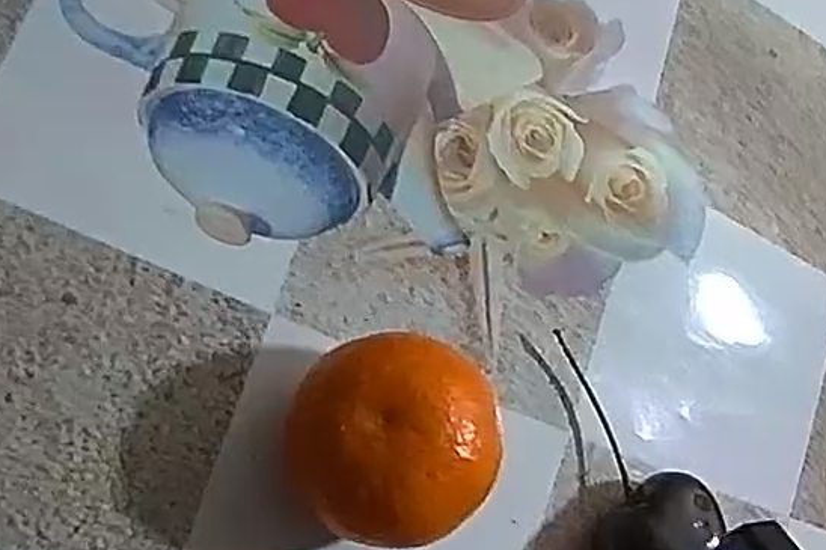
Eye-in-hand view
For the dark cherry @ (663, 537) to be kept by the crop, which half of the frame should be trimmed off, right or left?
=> left
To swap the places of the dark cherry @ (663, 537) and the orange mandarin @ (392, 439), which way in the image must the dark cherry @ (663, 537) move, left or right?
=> left
